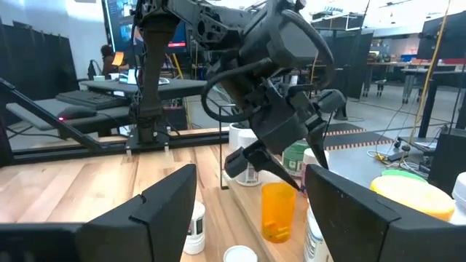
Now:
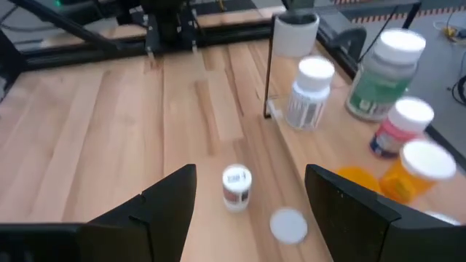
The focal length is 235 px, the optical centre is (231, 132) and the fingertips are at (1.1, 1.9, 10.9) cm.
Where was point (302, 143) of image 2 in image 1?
[251, 196]
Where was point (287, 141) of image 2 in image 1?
[240, 198]
